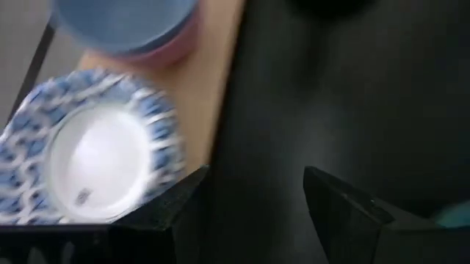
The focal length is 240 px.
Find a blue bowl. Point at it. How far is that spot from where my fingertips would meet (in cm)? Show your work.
Where the fingertips would meet: pixel (259, 175), depth ≈ 11.0 cm
Blue bowl: pixel (121, 26), depth ≈ 24.6 cm
Ahead = object depth − fingertip depth = 24.6 − 11.0 = 13.6 cm
Right of the fingertips ≈ -13.0 cm
Down from the fingertips ≈ -13.1 cm
Total distance = √(ahead² + right² + down²) = √(13.6² + (-13.0)² + (-13.1)²) = 22.9 cm
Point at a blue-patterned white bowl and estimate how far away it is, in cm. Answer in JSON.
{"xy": [92, 160], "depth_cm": 27.5}
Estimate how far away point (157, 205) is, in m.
0.068
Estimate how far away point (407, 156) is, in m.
0.298
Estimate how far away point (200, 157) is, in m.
0.275
